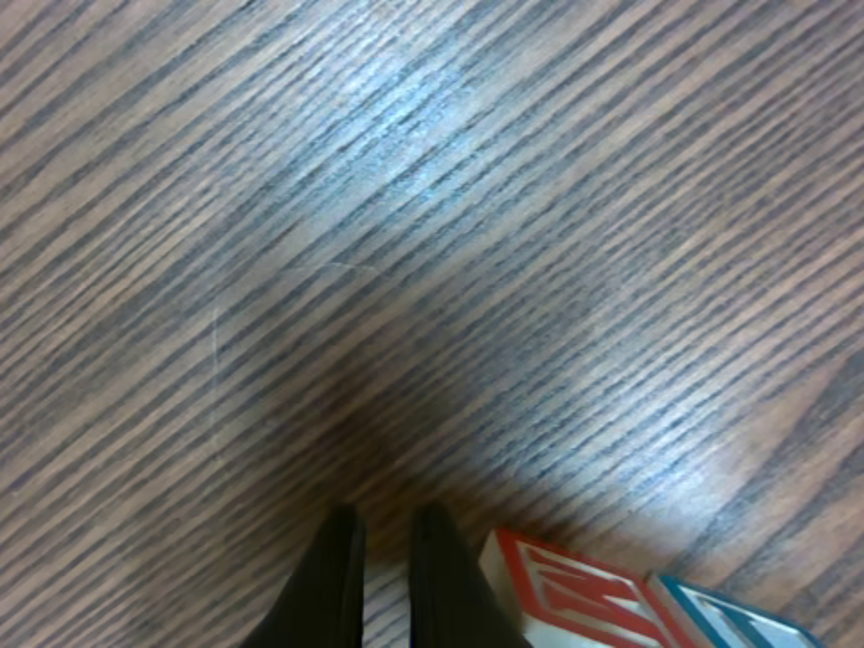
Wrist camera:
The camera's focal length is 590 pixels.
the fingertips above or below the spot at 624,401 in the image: below
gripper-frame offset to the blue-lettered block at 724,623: 6.0cm to the right, 1.7cm down, 0.4cm back
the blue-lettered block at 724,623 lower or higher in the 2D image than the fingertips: lower
